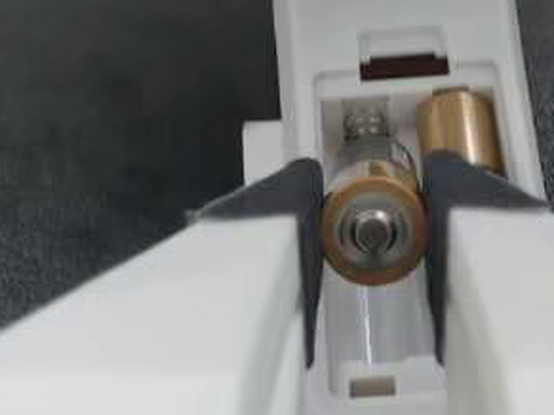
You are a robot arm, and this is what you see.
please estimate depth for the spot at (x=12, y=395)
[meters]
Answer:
0.07 meters.
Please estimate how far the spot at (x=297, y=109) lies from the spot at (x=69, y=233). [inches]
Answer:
2 inches.
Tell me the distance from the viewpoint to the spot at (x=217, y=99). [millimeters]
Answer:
243 millimeters.
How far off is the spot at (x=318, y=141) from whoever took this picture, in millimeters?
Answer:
206 millimeters.
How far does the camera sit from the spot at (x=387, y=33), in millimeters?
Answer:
216 millimeters.
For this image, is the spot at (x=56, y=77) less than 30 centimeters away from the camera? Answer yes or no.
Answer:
Yes.
